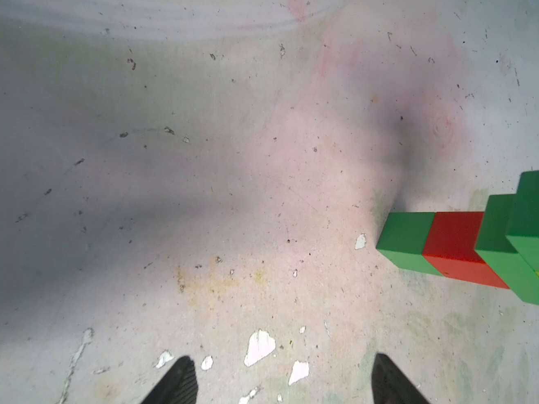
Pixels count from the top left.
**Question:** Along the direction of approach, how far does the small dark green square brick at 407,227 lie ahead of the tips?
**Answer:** roughly 4.2in

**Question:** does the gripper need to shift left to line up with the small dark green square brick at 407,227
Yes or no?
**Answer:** no

